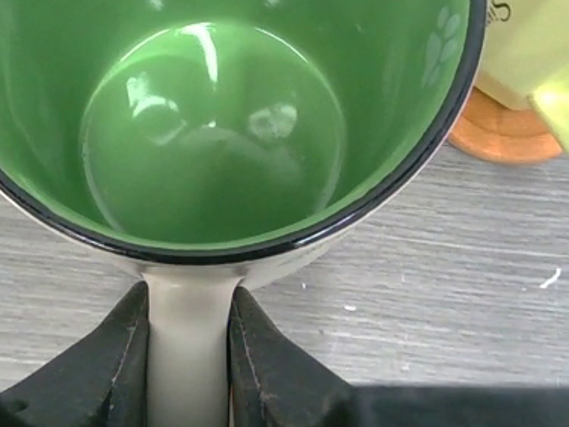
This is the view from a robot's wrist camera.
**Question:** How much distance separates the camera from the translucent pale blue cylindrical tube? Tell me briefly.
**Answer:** I can't tell, because I don't see any translucent pale blue cylindrical tube.

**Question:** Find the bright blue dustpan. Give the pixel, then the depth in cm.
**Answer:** There isn't a bright blue dustpan in this view.

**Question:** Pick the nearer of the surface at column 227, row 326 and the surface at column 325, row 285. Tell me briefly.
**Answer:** Should be the surface at column 227, row 326.

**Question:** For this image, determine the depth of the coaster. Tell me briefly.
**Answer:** About 27.4cm from the camera.

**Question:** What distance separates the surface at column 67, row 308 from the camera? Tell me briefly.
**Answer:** Estimated at 24.0cm.

